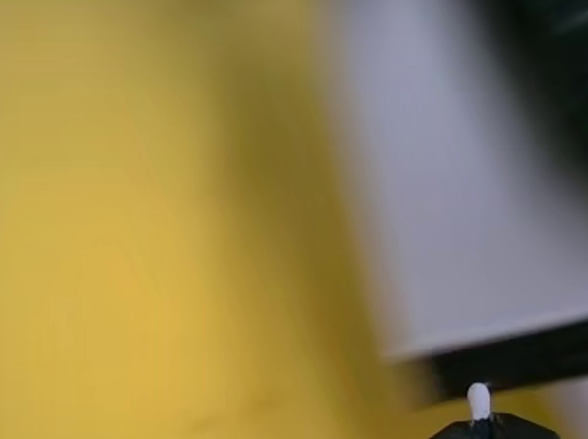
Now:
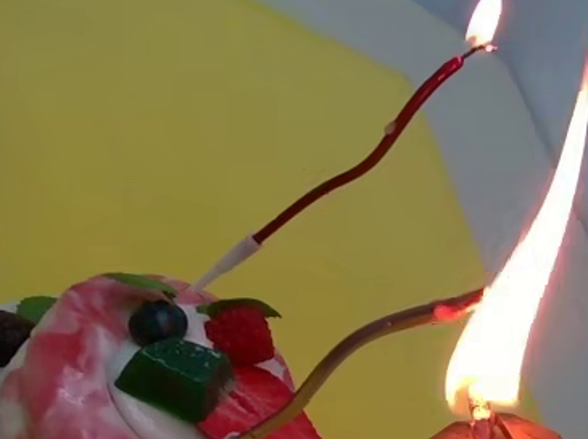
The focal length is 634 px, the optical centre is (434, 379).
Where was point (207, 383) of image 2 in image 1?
out of view
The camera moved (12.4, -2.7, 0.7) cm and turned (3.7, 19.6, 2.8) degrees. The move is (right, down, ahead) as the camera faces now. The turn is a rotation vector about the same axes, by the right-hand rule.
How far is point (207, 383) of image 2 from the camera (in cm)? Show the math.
Same point in image 1: out of view, so can't triangulate
Depth: about 16.0 cm
